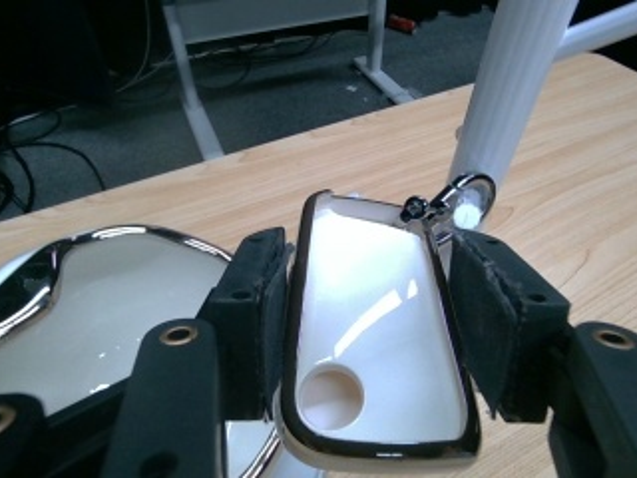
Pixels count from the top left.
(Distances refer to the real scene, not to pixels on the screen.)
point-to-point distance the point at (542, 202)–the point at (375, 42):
5.0 feet
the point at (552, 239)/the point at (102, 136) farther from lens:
the point at (102, 136)
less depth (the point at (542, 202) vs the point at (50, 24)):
the point at (542, 202)
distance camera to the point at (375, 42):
5.5 feet
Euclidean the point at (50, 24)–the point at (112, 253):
4.9 feet
